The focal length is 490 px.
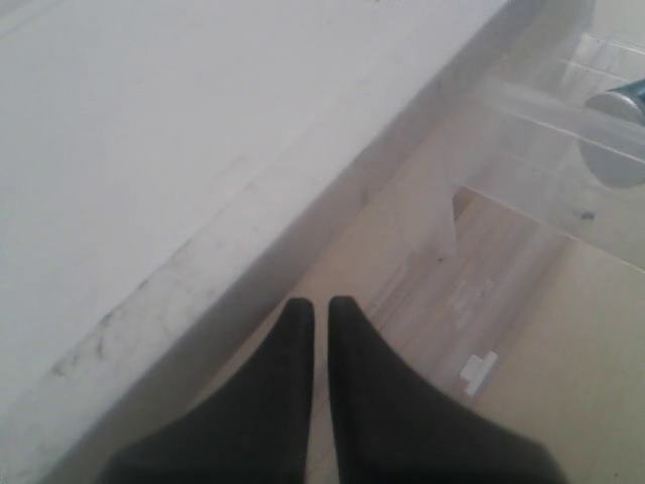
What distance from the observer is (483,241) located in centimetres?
22.8

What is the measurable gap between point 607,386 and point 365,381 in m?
0.260

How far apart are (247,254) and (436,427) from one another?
2.28 inches

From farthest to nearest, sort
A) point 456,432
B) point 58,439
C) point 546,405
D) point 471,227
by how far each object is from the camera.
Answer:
point 546,405
point 471,227
point 58,439
point 456,432

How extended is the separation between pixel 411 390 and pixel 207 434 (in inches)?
1.21

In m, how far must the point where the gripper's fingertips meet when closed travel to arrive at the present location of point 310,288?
0.022

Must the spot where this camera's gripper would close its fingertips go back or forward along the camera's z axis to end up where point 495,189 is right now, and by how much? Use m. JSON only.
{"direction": "forward", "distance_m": 0.099}

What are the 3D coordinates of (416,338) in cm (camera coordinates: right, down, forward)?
(4.0, 4.9, 20.7)

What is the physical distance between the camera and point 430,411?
67mm

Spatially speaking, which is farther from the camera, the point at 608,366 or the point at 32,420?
the point at 608,366

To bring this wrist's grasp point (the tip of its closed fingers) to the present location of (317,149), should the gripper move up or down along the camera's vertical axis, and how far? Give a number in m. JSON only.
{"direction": "up", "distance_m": 0.049}

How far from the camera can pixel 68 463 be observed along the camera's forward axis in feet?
0.295

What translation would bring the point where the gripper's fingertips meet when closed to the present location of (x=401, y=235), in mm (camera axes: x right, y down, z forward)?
(27, -26, 55)

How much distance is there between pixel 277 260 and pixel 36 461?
0.058 metres

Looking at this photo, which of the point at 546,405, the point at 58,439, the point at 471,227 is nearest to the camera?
the point at 58,439

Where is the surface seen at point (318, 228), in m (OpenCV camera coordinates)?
(0.000, 0.002, 0.120)

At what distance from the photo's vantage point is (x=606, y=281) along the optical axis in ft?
1.031

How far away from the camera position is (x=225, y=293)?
0.342ft

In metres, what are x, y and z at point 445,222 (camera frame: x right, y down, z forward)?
(0.049, 0.001, 0.196)

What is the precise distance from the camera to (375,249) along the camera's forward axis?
164 millimetres

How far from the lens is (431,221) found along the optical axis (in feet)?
0.614

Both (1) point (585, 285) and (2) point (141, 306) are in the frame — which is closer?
(2) point (141, 306)

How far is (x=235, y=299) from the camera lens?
107 millimetres

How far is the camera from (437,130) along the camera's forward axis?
0.548 ft

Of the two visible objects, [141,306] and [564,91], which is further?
[564,91]

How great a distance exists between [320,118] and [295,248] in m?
0.036

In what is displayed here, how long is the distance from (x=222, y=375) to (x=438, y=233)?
4.39 inches
